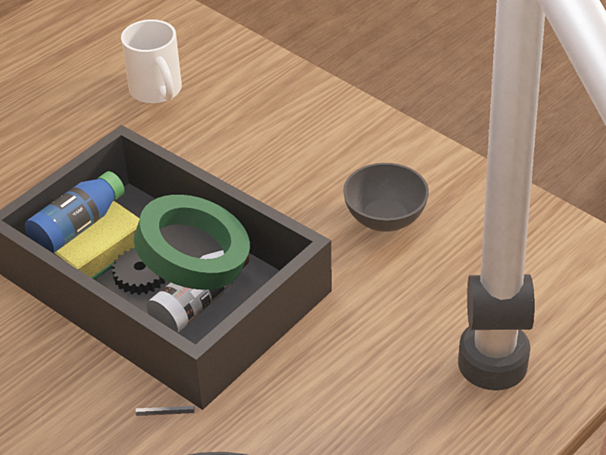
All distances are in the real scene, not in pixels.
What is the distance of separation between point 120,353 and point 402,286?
0.301 meters

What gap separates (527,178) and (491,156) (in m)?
0.037

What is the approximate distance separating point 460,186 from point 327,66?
1.382 metres

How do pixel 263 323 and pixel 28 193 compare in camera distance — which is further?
pixel 28 193

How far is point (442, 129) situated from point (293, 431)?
1.505 meters

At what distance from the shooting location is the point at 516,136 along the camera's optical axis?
3.566 ft

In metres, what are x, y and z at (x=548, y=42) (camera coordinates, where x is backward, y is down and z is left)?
(-2.843, -0.412, -0.544)

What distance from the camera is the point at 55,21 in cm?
171.1

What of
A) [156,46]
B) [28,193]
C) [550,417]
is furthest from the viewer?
[156,46]

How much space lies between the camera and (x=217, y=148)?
59.61 inches

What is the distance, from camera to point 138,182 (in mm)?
1453

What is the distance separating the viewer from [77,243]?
135.2 centimetres

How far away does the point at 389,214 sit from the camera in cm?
141.8

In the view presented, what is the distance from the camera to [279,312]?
4.164 ft

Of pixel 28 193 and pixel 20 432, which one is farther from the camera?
pixel 28 193

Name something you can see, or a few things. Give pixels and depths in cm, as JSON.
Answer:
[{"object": "bowl", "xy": [385, 196], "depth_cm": 143.7}, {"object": "gear", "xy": [134, 274], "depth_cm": 134.4}]

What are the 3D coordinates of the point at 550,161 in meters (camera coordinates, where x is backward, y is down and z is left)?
(-2.552, -0.131, -0.493)

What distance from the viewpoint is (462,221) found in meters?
1.414
